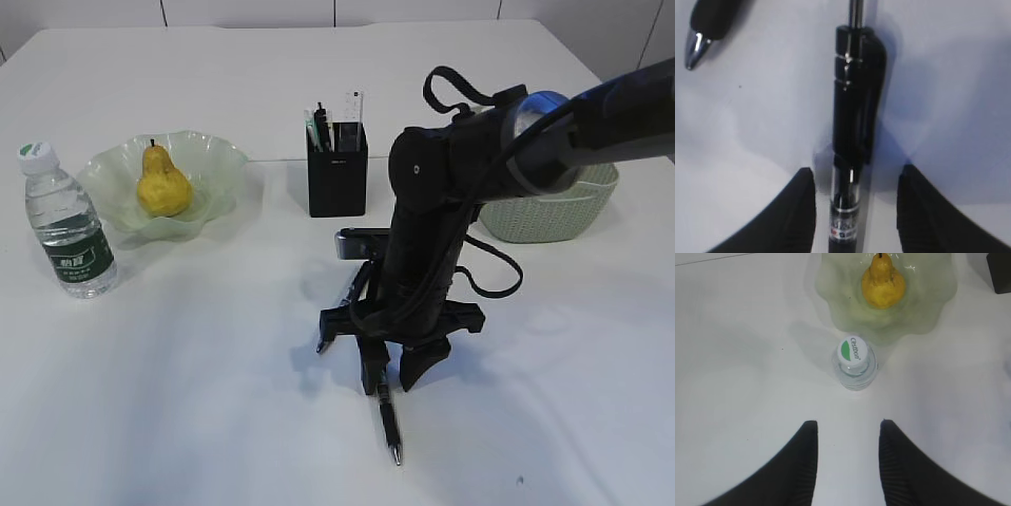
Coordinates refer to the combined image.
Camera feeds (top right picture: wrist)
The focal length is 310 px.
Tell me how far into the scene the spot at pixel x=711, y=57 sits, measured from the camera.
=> 11.3 cm.
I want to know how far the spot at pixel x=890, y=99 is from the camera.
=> 10.6 cm.
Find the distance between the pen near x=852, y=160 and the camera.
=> 10.8 cm.
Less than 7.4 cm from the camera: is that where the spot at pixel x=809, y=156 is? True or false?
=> False.
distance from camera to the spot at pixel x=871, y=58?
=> 9.2 cm.
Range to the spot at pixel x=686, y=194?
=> 15.0 cm.
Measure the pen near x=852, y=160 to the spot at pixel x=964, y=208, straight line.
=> 5.0 cm.
